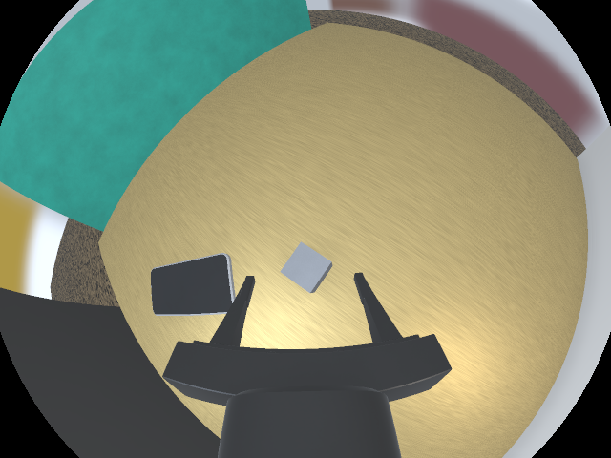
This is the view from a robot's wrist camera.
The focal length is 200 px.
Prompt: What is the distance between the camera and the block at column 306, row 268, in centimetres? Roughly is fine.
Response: 17 centimetres.

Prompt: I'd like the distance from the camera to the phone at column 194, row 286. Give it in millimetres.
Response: 212 millimetres.

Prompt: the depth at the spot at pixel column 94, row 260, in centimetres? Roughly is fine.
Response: 138 centimetres.

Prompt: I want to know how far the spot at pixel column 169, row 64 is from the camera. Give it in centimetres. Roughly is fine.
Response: 28 centimetres.

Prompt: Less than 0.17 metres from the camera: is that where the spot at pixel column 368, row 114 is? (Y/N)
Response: N.

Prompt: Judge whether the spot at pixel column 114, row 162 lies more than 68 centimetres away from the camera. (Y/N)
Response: N.

